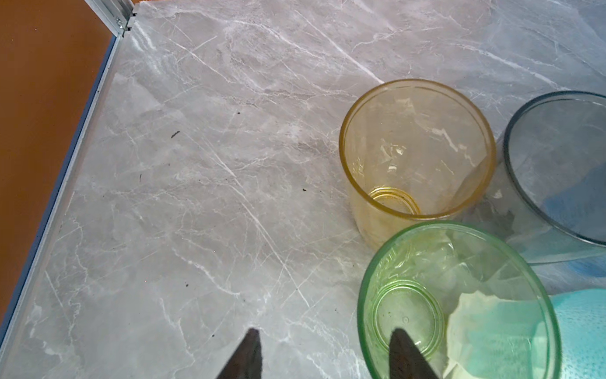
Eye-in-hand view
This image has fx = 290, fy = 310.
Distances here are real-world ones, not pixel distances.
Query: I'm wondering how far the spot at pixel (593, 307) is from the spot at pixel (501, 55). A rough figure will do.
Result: 12 inches.
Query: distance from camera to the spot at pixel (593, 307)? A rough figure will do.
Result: 5 inches.
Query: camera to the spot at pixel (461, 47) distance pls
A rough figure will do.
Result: 14 inches.
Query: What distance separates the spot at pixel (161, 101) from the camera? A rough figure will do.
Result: 15 inches.
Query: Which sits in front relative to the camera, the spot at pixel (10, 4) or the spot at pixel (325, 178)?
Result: The spot at pixel (325, 178).
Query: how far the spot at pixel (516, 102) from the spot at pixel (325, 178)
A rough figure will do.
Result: 9 inches.
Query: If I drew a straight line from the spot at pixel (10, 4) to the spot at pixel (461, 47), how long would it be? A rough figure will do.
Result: 21 inches.
